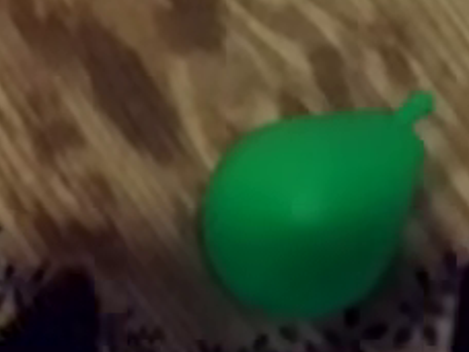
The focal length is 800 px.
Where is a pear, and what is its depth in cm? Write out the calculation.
Location: (309, 213)
Edge pixels: (305, 116), (345, 308)
Size in the image = sqrt((345 - 305)^2 + (308 - 116)^2) = 196 px
Real size: about 6.9 cm
Distance = focal length * real size / size in the image = 800 * 6.9 / 196 = 28.2 cm
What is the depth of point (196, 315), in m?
0.307
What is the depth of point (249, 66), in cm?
31.5
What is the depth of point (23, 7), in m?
0.328
